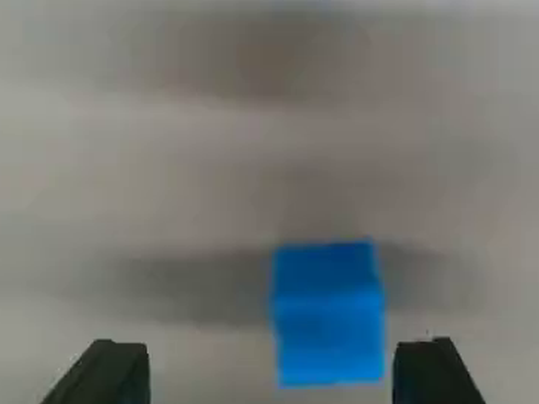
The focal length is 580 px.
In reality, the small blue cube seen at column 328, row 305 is 36 mm wide.
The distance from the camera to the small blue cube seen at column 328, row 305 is 185 mm.
